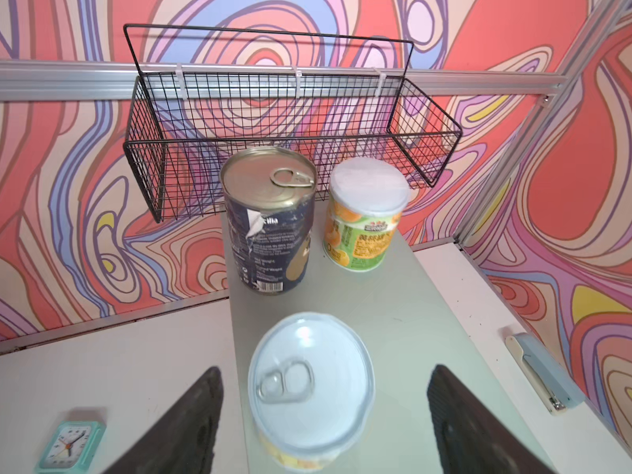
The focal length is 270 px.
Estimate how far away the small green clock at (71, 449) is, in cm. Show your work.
Actual size ≈ 7.2 cm
Opposite edges: (50, 440), (92, 458)
Size in the image = sqrt((92 - 50)^2 + (458 - 440)^2) = 46 px
Distance = focal length * actual size / size in the image = 270 * 7.2 / 46 = 42.3 cm
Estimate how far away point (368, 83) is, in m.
0.407
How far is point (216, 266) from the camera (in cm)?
61.5
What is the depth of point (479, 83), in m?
0.482
